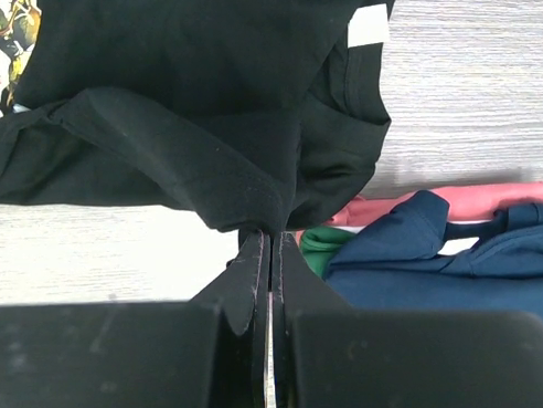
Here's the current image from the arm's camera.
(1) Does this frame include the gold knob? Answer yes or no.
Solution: no
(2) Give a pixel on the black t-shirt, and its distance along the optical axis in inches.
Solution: x=191, y=55, 12.2 in
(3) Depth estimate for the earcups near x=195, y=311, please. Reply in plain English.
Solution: I can't spot any earcups.
